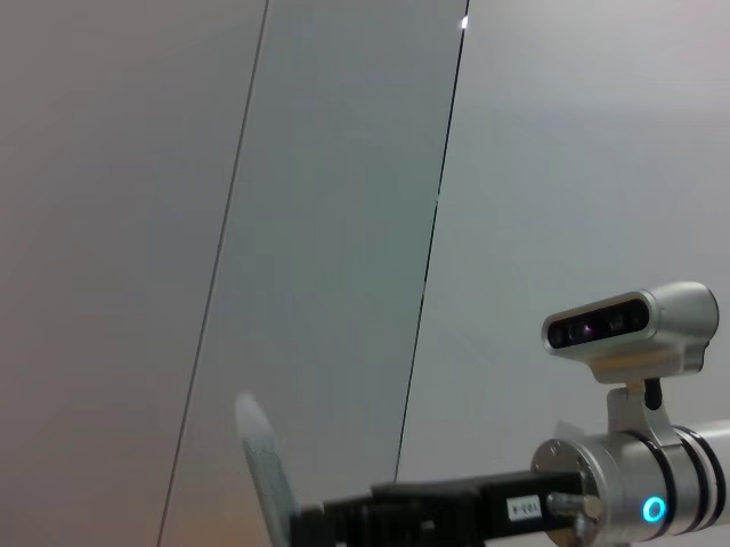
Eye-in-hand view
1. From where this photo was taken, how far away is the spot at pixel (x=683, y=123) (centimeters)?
Estimated at 79.8 centimeters.
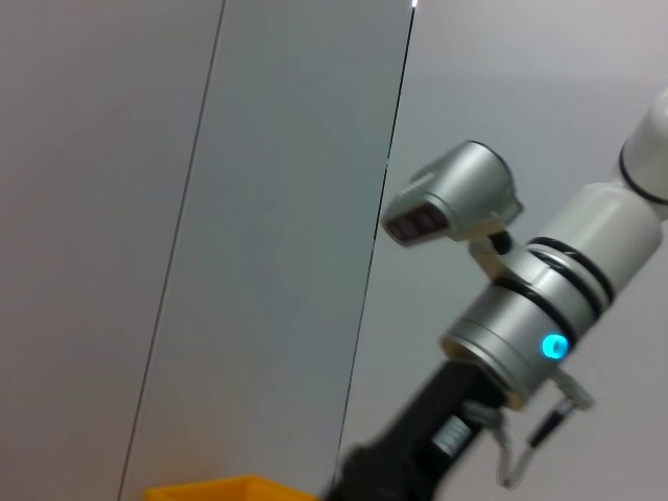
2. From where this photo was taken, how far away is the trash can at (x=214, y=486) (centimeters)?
Estimated at 57.8 centimeters.
